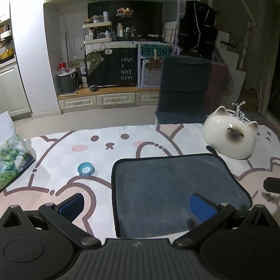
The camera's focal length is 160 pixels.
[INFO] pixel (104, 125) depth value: 1.785 m
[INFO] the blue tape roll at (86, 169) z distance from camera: 0.364 m
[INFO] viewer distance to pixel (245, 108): 2.309 m
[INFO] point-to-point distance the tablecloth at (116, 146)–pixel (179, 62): 0.821 m
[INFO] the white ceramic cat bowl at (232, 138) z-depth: 0.392 m
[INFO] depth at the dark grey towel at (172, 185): 0.338 m
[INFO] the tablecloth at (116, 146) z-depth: 0.437 m
